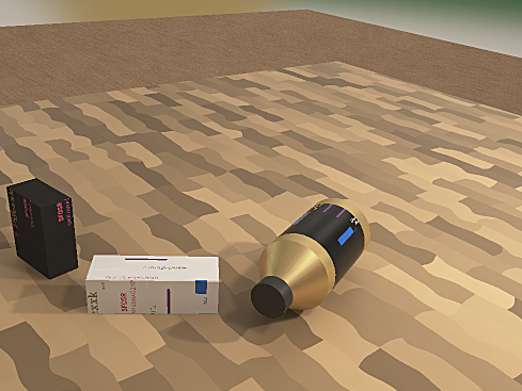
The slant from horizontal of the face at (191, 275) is 2 degrees.
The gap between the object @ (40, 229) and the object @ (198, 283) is 0.036m.
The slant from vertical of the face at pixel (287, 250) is 55 degrees.
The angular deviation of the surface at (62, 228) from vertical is 0 degrees.
